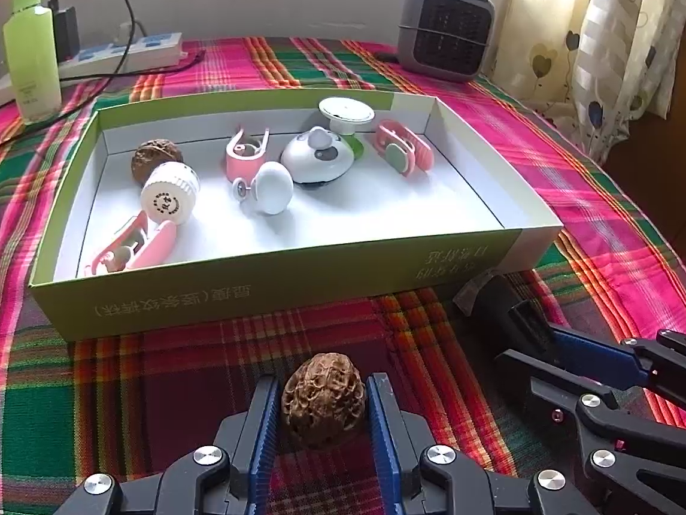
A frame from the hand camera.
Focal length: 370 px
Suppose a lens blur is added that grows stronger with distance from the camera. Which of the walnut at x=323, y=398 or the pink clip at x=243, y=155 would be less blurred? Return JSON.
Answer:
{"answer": "the walnut"}
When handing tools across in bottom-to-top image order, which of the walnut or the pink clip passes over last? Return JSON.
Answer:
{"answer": "the pink clip"}
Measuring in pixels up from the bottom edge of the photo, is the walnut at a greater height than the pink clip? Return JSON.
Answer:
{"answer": "no"}
